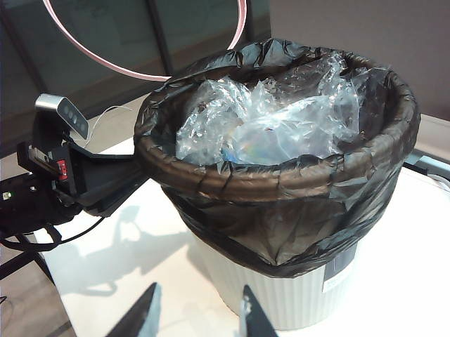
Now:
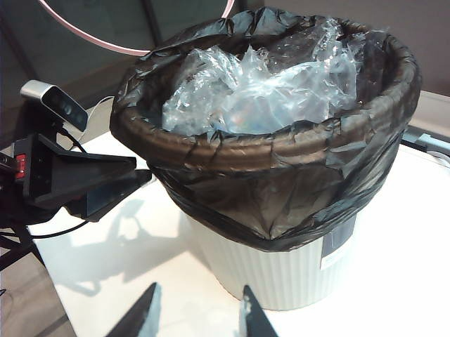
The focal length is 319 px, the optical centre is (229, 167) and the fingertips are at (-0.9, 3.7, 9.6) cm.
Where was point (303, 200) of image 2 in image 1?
[308, 229]
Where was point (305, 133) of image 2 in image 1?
[310, 167]
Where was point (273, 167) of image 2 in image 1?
[279, 198]
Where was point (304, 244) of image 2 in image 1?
[307, 271]
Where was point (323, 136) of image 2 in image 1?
[327, 172]
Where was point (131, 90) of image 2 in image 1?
[146, 119]
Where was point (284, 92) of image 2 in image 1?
[291, 125]
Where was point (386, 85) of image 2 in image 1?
[387, 122]
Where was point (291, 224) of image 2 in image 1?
[296, 251]
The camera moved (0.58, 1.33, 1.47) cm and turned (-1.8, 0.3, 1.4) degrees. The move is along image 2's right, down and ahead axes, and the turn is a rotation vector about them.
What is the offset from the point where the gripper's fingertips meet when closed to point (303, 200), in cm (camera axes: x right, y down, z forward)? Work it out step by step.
In image 1: (308, 229)
Lens distortion: small
Without the rotation = (308, 229) rotated by (1.8, -0.3, -1.4) degrees = (307, 217)
Disparity in y = 217 - 200 = 17 px
Pixels from centre = 217 - 167 = 50 px
Depth = (focal length · move down - pixels from centre · move ahead) / disparity = (319 · 1.33 - 50 · 1.47) / 17 = (424.27 - 73.5) / 17 = 350.77 / 17 = 20.6 cm
Right of the camera = (x - centre x) · depth / focal length = (303 - 229) · 20.6 / 319 = 4.8 cm
Down from the camera = (y - centre y) · depth / focal length = (200 - 167) · 20.6 / 319 = 2.1 cm
From the fingertips = (right, down, depth) - fingertips = (4.8, 2.1, 20.6) - (-0.9, 3.7, 9.6) = (5.7, -1.6, 11.0) cm
Would the fingertips close on that exact spot? no
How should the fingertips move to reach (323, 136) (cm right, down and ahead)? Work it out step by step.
In image 1: (327, 172)
Lens distortion: small
Without the rotation = (327, 172) rotated by (1.8, -0.3, -1.4) degrees = (325, 160)
Disparity in y = 160 - 136 = 24 px
Pixels from centre = 160 - 167 = -7 px
Depth = (focal length · move down - pixels from centre · move ahead) / disparity = (319 · 1.33 - (-7) · 1.47) / 24 = (424.27 - (-10.29)) / 24 = 434.56 / 24 = 18.1 cm
Right of the camera = (x - centre x) · depth / focal length = (323 - 229) · 18.1 / 319 = 5.3 cm
Down from the camera = (y - centre y) · depth / focal length = (136 - 167) · 18.1 / 319 = -1.8 cm
From the fingertips = (right, down, depth) - fingertips = (5.3, -1.8, 18.1) - (-0.9, 3.7, 9.6) = (6.2, -5.5, 8.5) cm
Would the fingertips close on that exact spot? no
